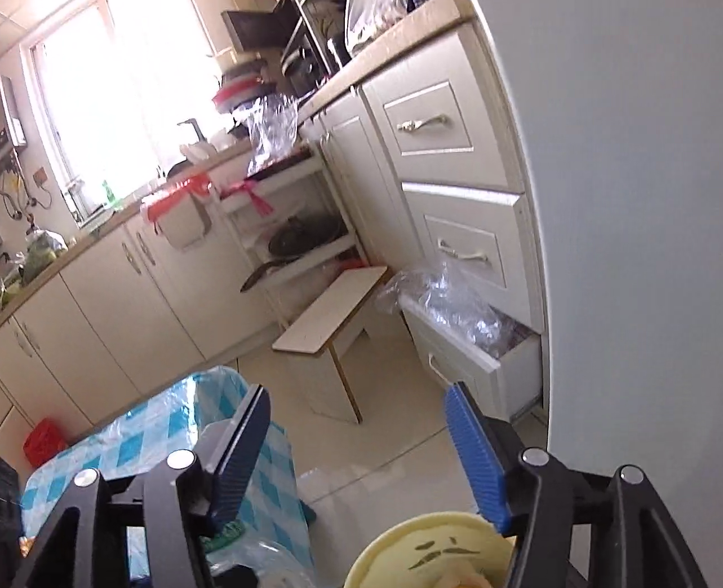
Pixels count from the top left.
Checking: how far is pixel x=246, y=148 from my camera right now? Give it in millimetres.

1139

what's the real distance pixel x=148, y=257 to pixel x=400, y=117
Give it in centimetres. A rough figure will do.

107

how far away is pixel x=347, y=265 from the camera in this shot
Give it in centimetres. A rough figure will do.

114

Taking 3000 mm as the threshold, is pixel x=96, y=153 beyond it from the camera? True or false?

False

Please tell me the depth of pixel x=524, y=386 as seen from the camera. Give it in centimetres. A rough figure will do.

54

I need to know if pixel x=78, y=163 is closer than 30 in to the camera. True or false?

False

